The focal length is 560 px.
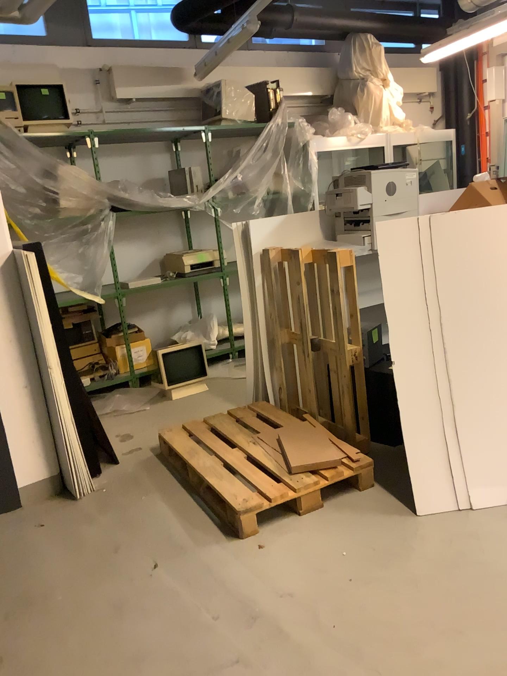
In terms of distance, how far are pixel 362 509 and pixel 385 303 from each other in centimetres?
100

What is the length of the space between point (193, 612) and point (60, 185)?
3.38 metres

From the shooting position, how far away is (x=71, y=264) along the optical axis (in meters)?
4.52

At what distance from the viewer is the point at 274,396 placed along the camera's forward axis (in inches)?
159

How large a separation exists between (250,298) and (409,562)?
2.07 meters

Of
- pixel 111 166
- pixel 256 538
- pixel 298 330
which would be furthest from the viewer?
pixel 111 166

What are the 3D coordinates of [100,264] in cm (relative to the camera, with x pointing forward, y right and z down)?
(470, -127, -56)

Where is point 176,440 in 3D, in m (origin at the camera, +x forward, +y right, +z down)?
(3.42, -0.46, 0.67)

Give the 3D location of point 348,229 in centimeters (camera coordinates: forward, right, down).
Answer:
(377, 65, -68)

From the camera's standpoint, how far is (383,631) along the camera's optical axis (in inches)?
77.2

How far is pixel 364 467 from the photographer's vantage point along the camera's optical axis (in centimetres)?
289

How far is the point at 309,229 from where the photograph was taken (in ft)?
12.7

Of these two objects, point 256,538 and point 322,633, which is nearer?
point 322,633

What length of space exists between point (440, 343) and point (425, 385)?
0.22 m

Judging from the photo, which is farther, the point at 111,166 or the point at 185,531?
the point at 111,166

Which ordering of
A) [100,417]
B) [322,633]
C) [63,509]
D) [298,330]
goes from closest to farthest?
[322,633] → [63,509] → [298,330] → [100,417]

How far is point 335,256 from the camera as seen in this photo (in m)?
3.05

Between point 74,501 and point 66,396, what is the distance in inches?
23.7

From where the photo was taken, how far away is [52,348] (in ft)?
9.86

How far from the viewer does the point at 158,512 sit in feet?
9.57

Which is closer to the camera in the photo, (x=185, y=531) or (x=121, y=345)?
(x=185, y=531)

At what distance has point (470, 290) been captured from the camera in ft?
8.77

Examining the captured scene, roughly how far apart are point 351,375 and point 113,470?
5.17ft
